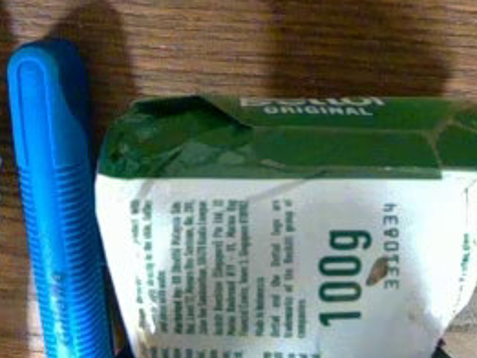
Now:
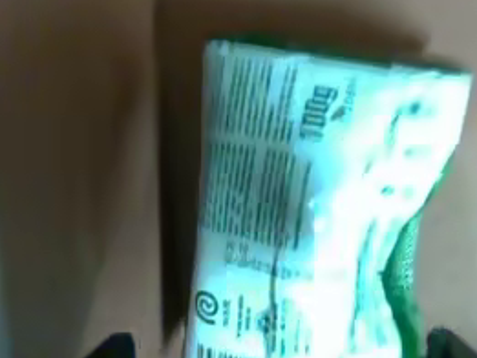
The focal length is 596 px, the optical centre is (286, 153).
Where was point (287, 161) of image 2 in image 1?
moved
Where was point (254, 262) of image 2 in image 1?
out of view
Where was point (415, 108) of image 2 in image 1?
moved
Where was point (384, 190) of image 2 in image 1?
moved
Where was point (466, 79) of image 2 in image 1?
moved
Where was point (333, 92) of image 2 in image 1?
moved
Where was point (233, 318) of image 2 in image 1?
out of view
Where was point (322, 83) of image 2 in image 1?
moved
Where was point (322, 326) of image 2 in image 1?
out of view
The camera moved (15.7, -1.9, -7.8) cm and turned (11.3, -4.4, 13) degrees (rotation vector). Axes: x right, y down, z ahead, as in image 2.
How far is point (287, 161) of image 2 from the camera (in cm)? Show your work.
In image 1: it moved, so can't triangulate
Depth ≈ 12.3 cm
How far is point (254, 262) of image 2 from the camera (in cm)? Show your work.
In image 1: out of view, so can't triangulate
Depth ≈ 12.7 cm
